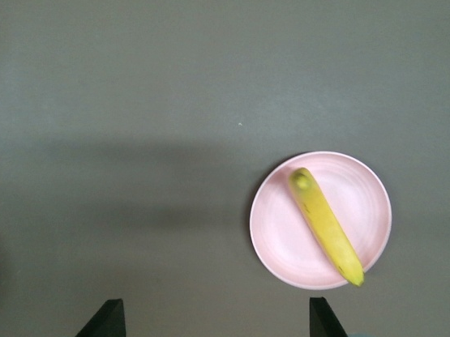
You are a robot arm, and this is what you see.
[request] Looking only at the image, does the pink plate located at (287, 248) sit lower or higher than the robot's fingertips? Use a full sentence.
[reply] The pink plate located at (287, 248) is higher in the image.
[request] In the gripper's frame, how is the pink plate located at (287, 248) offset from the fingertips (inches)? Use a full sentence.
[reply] Move the gripper 3.4 in to the right, 2.3 in down and 11.2 in forward.
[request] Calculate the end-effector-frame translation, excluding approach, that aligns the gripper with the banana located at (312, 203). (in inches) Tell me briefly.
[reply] Move 4.2 in to the right and 0.6 in up.
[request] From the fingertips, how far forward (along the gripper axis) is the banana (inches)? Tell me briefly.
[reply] Close to 9.2 in.
